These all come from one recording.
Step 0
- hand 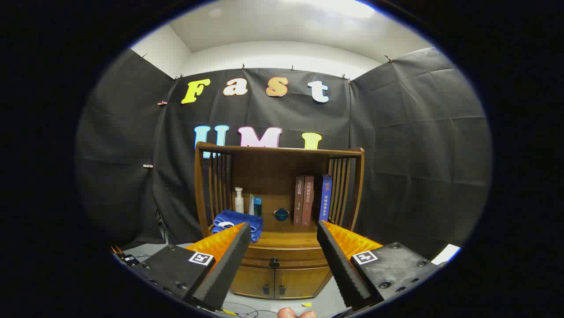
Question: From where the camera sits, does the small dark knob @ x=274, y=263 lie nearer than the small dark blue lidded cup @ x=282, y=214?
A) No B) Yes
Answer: B

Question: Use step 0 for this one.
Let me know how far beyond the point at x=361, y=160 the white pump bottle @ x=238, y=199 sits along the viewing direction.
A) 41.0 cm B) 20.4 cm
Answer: B

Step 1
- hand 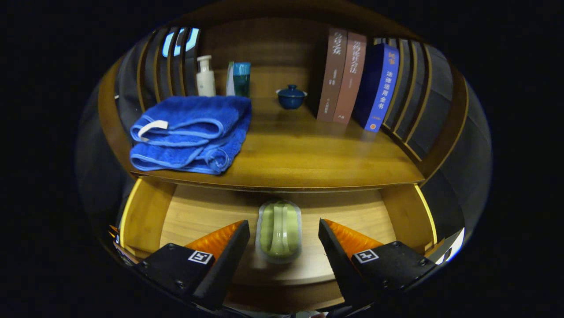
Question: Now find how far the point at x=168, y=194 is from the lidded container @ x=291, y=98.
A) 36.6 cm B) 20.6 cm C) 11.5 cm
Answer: A

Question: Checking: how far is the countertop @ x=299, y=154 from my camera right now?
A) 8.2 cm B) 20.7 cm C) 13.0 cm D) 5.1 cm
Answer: B

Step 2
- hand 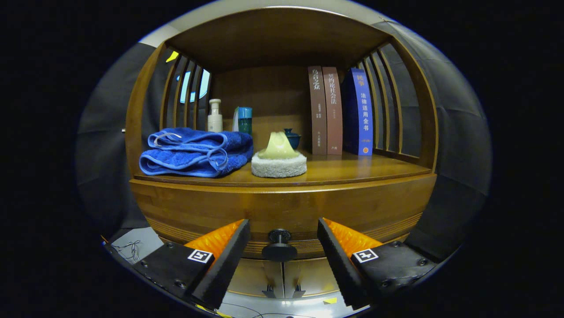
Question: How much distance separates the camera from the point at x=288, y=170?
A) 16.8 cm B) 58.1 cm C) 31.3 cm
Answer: A

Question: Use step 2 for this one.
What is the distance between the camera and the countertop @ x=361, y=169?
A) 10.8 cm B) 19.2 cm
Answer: B

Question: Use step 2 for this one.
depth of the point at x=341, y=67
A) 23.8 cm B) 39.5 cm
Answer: B

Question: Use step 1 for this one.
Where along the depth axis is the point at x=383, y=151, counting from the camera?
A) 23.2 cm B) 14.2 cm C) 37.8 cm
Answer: A

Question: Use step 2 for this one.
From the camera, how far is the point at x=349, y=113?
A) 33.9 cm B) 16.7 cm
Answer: A

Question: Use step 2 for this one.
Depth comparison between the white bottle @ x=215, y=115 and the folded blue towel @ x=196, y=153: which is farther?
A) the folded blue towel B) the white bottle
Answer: B

